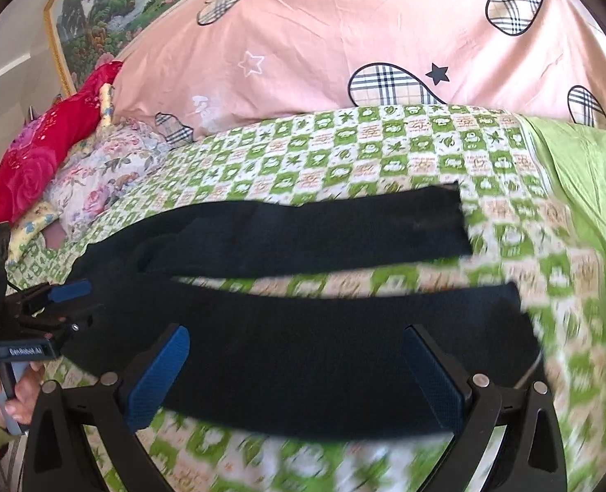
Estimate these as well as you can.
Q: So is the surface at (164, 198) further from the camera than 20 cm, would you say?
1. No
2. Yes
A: 2
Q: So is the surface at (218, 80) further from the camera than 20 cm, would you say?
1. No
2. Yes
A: 2
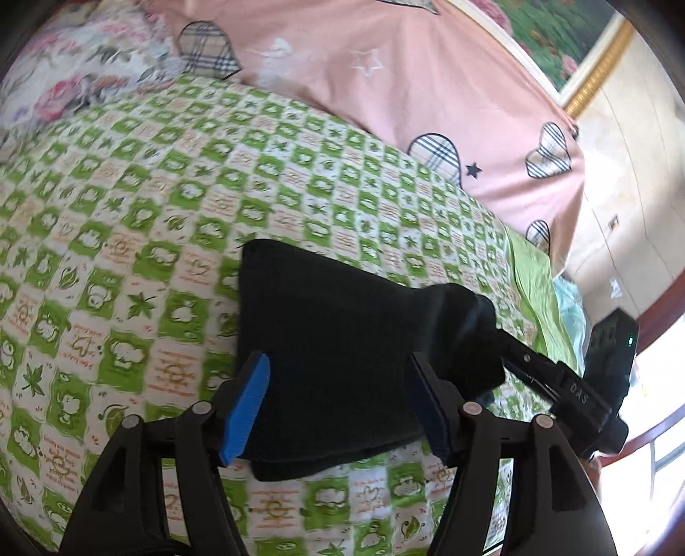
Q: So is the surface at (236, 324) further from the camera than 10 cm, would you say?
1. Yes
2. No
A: 1
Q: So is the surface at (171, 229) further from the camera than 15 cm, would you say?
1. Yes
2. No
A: 1
